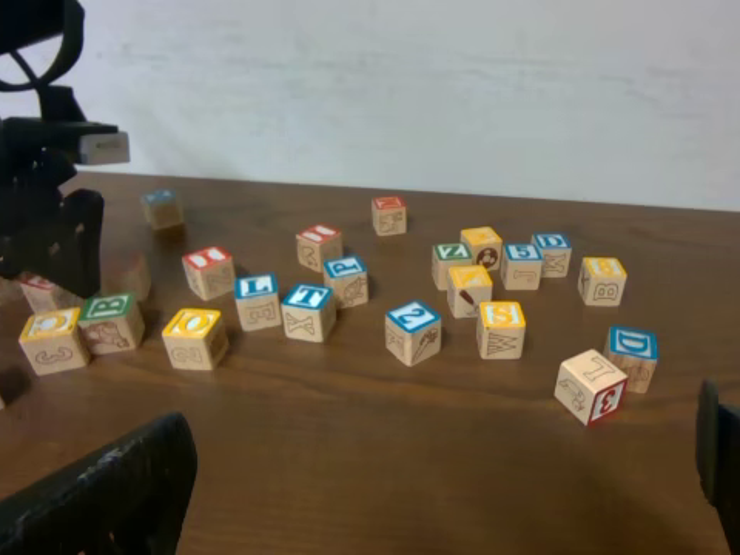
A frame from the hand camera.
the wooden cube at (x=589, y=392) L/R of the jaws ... right
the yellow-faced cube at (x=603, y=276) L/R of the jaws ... right
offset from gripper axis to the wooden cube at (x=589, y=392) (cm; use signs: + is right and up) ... (8.7, -11.8)
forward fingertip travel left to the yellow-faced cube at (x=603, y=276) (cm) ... 29.7
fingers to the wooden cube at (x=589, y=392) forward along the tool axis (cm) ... 17.3
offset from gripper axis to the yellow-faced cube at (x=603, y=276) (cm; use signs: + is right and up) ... (12.8, -9.8)
